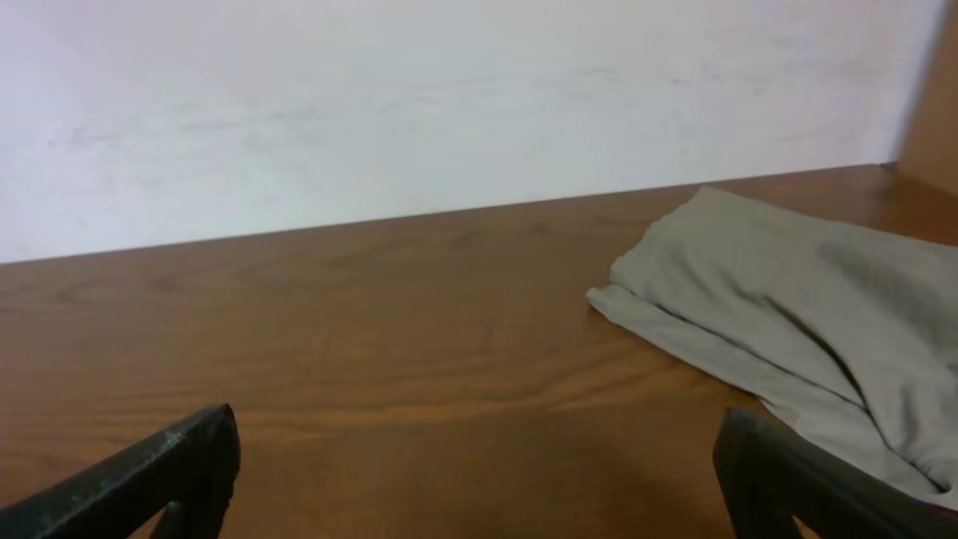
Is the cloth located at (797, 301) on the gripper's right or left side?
Compared with the jaws, the cloth located at (797, 301) is off to the right.
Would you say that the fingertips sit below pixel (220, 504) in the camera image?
No.
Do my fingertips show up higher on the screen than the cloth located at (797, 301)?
No.
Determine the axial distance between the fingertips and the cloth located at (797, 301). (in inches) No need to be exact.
Ignoring sideways offset, the cloth located at (797, 301) is ahead of the fingertips along the gripper's pointing direction by 10 inches.
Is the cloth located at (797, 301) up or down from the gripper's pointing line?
To aim directly at the cloth located at (797, 301), the end effector must shift, in its own frame, down.
